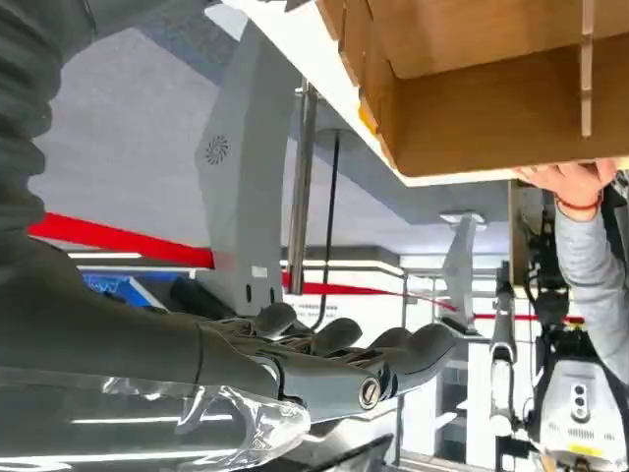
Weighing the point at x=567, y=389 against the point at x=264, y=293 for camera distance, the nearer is the point at x=264, y=293.
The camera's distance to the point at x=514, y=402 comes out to 1.79 metres.
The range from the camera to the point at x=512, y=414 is 1.74 metres.
